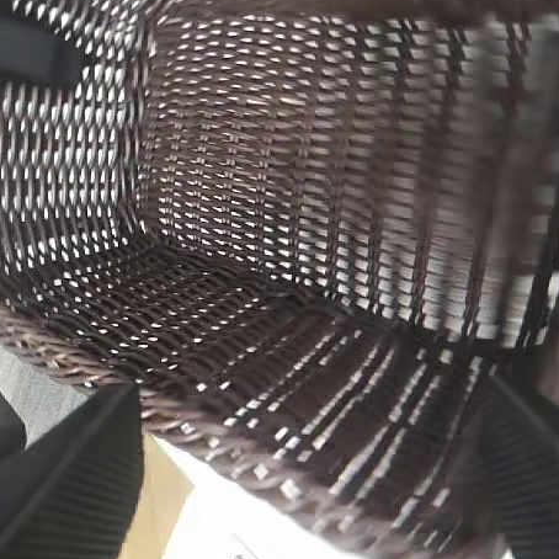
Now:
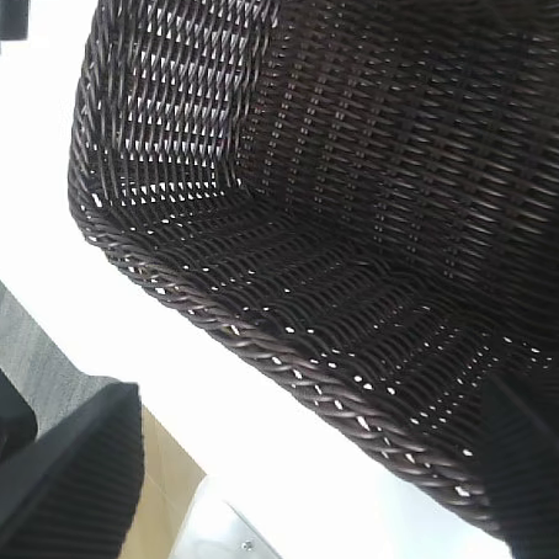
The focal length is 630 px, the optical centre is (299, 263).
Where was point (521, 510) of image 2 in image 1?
on the gripper
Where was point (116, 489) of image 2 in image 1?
on the gripper
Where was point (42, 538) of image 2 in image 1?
on the gripper
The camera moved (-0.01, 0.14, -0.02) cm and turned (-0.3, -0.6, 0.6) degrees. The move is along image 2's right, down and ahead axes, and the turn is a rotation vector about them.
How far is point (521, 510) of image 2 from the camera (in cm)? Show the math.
Match in image 1: it moves with the camera, so can't triangulate
Estimated depth ≈ 10.4 cm
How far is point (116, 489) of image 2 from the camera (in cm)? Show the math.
Match in image 1: it moves with the camera, so can't triangulate
Estimated depth ≈ 10.6 cm
